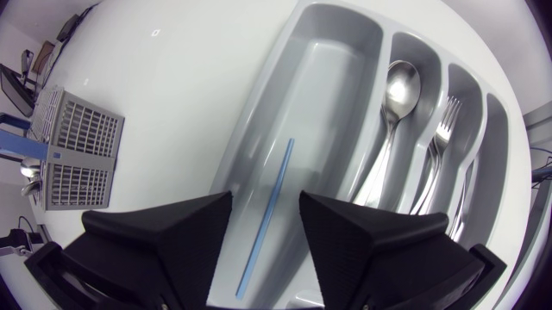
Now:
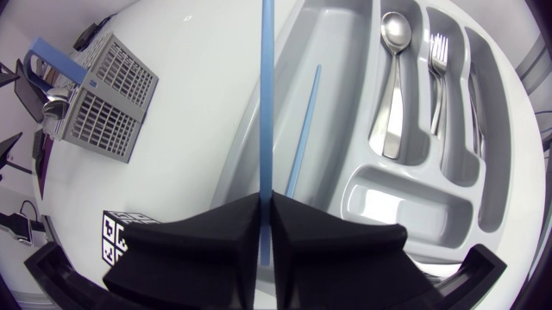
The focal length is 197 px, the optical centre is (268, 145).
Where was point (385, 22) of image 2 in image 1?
[389, 79]
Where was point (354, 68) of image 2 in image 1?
[335, 144]
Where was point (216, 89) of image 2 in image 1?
[179, 150]
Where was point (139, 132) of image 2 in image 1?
[112, 179]
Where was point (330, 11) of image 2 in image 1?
[321, 45]
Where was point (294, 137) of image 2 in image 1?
[254, 224]
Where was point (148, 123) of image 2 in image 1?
[120, 169]
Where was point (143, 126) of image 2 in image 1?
[115, 172]
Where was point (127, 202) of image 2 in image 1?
hidden
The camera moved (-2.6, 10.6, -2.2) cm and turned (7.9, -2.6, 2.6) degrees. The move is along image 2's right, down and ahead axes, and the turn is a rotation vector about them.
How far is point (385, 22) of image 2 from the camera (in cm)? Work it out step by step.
Match in image 1: (389, 79)
Lens distortion: too large to triangulate
Estimated depth ~ 17.7 cm
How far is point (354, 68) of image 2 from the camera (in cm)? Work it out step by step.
Match in image 1: (335, 144)
Lens distortion: too large to triangulate
Estimated depth ~ 19.3 cm
